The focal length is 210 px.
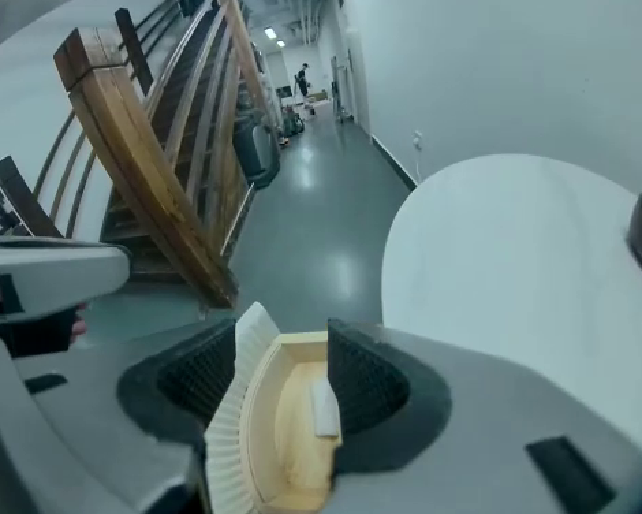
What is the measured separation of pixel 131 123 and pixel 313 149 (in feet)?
7.639

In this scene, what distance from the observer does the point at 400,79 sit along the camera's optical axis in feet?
3.622

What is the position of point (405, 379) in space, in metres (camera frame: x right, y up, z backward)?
(0.024, -0.035, -0.055)

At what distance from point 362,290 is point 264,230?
81.6 centimetres

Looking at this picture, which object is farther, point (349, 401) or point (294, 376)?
point (294, 376)

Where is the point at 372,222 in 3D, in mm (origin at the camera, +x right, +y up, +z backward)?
(339, 222, -1350)

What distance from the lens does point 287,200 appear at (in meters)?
1.676

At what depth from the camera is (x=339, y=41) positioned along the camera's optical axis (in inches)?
89.03

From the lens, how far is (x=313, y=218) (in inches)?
57.47

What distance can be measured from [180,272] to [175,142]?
58.7 centimetres

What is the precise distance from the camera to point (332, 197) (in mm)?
1605

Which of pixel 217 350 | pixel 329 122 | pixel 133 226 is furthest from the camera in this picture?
pixel 329 122

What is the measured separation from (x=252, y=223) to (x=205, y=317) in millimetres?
803

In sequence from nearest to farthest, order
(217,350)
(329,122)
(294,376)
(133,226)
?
(217,350) → (294,376) → (133,226) → (329,122)

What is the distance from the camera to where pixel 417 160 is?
1.277 meters

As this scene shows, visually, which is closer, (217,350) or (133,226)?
(217,350)

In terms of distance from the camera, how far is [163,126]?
68.0 cm

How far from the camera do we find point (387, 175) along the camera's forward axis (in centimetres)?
170.8

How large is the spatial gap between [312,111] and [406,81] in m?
2.952

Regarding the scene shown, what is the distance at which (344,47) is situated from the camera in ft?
6.927

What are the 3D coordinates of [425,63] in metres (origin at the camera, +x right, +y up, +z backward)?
(0.610, 0.964, -0.773)

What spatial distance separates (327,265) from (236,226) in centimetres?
73.9

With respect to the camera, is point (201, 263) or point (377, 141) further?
point (377, 141)
